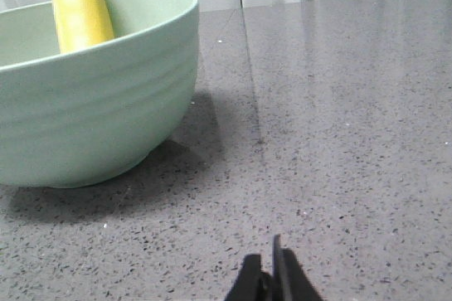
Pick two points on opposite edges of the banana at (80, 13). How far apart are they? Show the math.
Physical span ≈ 4.0 cm
Edge pixels: (55, 19), (108, 8)
Apparent span = √((108 − 55)² + (19 − 8)²) = 54 px
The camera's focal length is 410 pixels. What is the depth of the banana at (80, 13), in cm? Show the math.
Depth = focal length × physical span / apparent span = 410 × 4.0 / 54 = 30.4 cm
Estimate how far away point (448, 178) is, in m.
0.243
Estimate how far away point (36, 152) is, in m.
0.216
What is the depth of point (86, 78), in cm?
19.9
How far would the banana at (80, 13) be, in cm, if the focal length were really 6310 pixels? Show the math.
Depth = focal length × physical span / apparent span = 6310 × 4.0 / 54 = 467.4 cm
